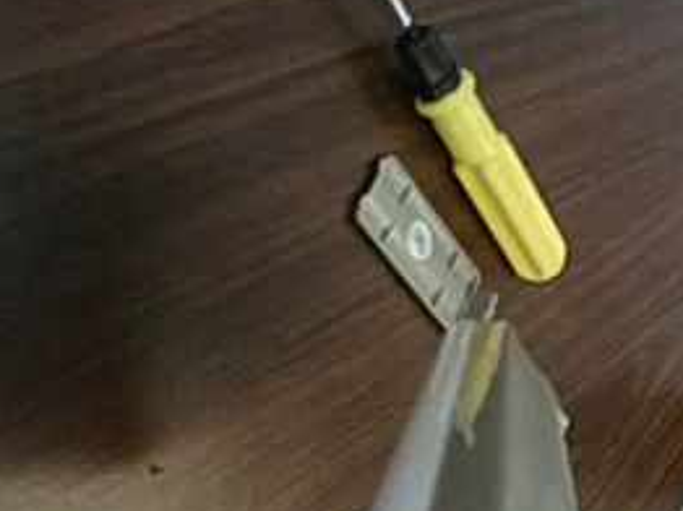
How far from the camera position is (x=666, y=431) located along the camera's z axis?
0.392 metres

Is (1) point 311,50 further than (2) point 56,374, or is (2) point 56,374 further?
(1) point 311,50

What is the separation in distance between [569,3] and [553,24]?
1.8cm

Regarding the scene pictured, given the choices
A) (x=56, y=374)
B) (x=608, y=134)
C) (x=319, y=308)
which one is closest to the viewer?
(x=56, y=374)

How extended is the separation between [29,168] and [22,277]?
0.021 meters

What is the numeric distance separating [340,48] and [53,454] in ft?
0.425

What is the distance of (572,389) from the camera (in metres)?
0.321

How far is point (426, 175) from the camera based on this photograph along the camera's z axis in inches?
10.20

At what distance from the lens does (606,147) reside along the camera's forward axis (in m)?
0.352

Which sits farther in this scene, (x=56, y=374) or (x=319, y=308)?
(x=319, y=308)

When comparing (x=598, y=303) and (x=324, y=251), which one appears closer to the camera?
(x=324, y=251)

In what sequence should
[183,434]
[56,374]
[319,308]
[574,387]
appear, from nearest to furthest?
[56,374]
[183,434]
[319,308]
[574,387]

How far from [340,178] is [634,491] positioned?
22.0 centimetres

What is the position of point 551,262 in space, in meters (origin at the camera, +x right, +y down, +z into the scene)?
(0.070, 0.002, 0.286)

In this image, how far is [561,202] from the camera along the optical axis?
0.321 metres

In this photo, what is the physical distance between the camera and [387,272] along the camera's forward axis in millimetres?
245

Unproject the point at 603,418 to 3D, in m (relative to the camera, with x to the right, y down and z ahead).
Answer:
(0.105, 0.067, 0.340)

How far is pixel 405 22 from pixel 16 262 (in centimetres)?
12.8

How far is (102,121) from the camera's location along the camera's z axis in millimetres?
178

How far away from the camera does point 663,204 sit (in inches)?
15.66

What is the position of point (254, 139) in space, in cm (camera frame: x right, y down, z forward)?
(-2.1, -2.8, 21.0)

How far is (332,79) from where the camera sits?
0.758ft

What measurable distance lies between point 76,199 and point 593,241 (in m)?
0.227
